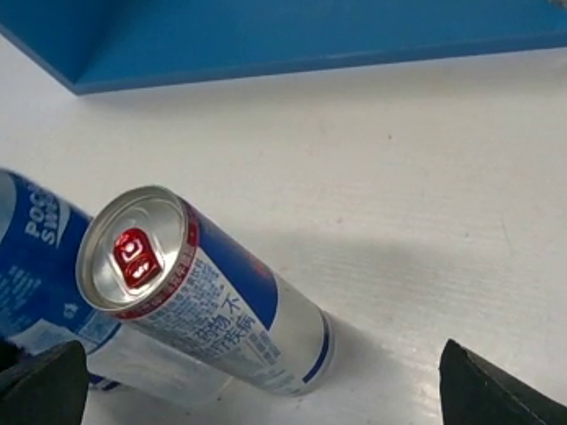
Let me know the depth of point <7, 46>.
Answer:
approximately 64.9 centimeters
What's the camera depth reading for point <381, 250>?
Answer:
approximately 34.2 centimeters
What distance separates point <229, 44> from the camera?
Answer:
approximately 46.6 centimeters
